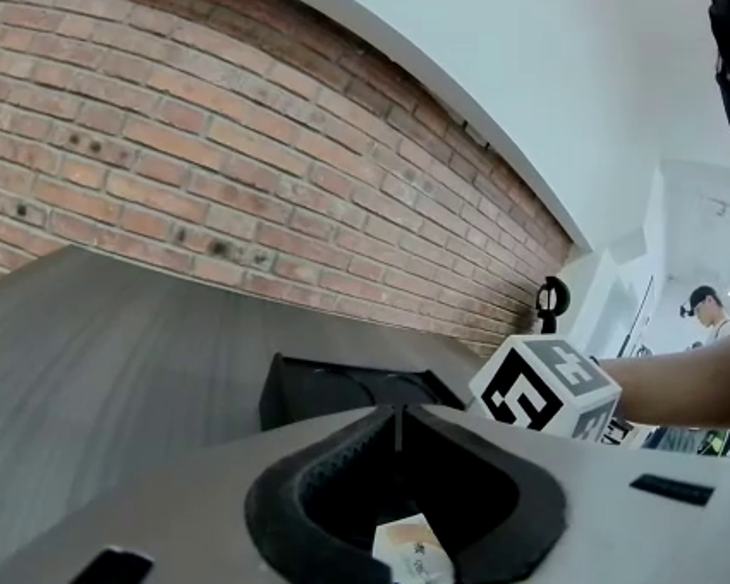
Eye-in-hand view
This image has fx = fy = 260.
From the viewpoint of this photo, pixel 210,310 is 47.5 cm away.
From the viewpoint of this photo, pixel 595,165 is 83.2 cm away.
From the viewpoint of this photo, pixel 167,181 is 45.8 cm away.
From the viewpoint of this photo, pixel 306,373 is 29.5 cm away.
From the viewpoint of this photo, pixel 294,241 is 61.7 cm away.
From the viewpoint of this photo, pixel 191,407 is 25.8 cm away.
